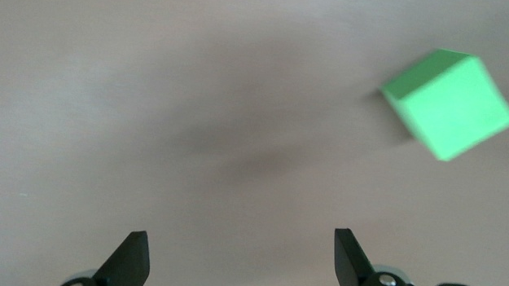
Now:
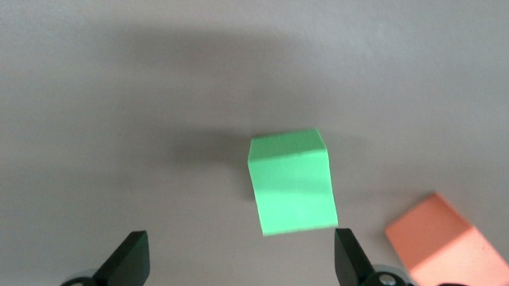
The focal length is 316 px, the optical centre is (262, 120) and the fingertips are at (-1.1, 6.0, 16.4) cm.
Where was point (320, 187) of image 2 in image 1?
[483, 92]
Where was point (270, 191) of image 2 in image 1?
[433, 118]
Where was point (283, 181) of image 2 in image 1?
[443, 104]
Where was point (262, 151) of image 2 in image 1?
[405, 88]
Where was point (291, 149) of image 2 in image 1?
[434, 72]
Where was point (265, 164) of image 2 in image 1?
[418, 95]
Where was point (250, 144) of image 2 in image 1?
[383, 92]
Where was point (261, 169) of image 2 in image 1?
[417, 101]
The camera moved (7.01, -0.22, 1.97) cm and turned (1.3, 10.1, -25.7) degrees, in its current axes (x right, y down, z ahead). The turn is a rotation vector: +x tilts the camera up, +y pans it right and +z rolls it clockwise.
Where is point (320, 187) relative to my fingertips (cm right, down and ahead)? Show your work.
Same point in image 1: (483, 92)
Lens distortion: small
Corrected for the turn = (483, 92) rotated by (-1.3, -10.1, 25.7) degrees = (400, 179)
Disparity in x = 400 - 320 = 80 px
Pixels from centre = 400 - 262 = 138 px
Depth = (focal length * move right - pixels from centre * move ahead) / disparity = (316 * 7.01 - 138 * 1.97) / 80 = (2215.16 - 271.86) / 80 = 1943.3 / 80 = 24.3 cm
Right of the camera = (x - centre x) * depth / focal length = (320 - 262) * 24.3 / 316 = 4.5 cm
Down from the camera = (y - centre y) * depth / focal length = (187 - 120) * 24.3 / 316 = 5.2 cm
Offset = (right, down, depth) - fingertips = (4.5, 5.2, 24.3) - (-1.1, 6.0, 16.4) = (5.6, -0.8, 7.9) cm
If I closed now, would that point be between the fingertips? no
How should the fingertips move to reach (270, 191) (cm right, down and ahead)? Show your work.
Same point in image 1: (433, 118)
Lens distortion: small
Corrected for the turn = (433, 118) rotated by (-1.3, -10.1, 25.7) degrees = (353, 182)
Disparity in x = 353 - 270 = 83 px
Pixels from centre = 353 - 262 = 91 px
Depth = (focal length * move right - pixels from centre * move ahead) / disparity = (316 * 7.01 - 91 * 1.97) / 83 = (2215.16 - 179.27) / 83 = 2035.89 / 83 = 24.5 cm
Right of the camera = (x - centre x) * depth / focal length = (270 - 262) * 24.5 / 316 = 0.6 cm
Down from the camera = (y - centre y) * depth / focal length = (191 - 120) * 24.5 / 316 = 5.5 cm
Offset = (right, down, depth) - fingertips = (0.6, 5.5, 24.5) - (-1.1, 6.0, 16.4) = (1.7, -0.5, 8.1) cm
If I closed now, would that point be between the fingertips? no
